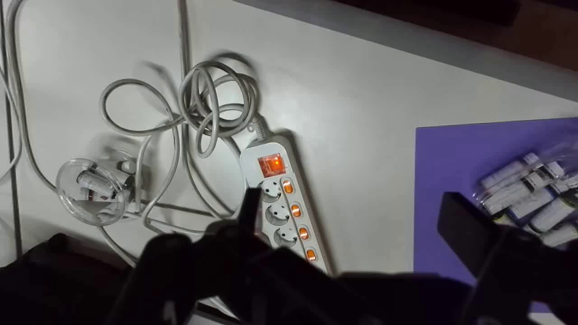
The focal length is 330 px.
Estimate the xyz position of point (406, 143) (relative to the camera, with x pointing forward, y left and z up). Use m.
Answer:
(0.482, -0.170, 0.030)

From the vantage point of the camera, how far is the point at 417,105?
18.12 inches

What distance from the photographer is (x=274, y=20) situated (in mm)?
450

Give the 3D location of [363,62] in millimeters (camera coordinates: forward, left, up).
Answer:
(451, -101, 139)

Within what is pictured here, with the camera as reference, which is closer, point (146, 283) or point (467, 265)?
point (146, 283)

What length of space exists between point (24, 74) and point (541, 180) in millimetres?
792

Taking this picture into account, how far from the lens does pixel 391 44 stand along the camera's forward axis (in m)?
0.437

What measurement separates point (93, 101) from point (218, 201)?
26.2 cm

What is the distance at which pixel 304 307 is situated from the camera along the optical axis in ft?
0.257

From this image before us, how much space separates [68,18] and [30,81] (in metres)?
0.135

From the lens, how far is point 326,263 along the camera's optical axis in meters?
0.556

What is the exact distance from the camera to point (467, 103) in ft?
1.469

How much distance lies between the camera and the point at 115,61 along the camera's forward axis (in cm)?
51.1

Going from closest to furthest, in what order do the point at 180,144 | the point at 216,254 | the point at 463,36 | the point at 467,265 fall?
the point at 216,254 < the point at 467,265 < the point at 463,36 < the point at 180,144

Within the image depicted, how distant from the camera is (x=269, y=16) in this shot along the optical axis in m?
0.450

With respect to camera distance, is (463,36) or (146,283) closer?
(146,283)

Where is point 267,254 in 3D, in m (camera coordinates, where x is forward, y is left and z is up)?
(0.096, 0.006, -0.026)

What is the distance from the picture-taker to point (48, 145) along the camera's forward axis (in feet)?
1.943

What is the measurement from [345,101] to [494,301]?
1.373ft

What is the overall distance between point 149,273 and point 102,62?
1.731 feet

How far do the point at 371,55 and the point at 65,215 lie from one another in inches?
24.92

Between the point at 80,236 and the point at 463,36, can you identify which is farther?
the point at 80,236

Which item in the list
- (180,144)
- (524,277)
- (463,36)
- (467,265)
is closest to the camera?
(524,277)
